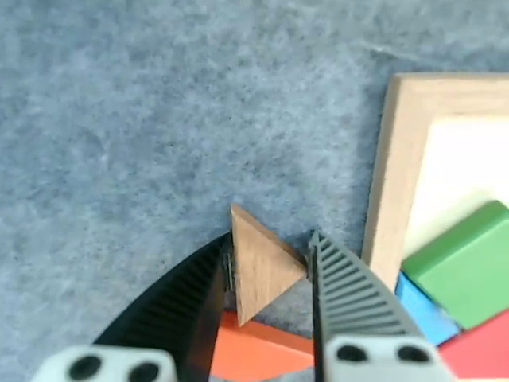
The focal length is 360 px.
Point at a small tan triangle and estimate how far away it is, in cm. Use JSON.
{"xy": [267, 266], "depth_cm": 12.1}
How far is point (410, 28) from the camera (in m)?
0.093
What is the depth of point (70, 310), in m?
0.135
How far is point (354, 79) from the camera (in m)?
0.101
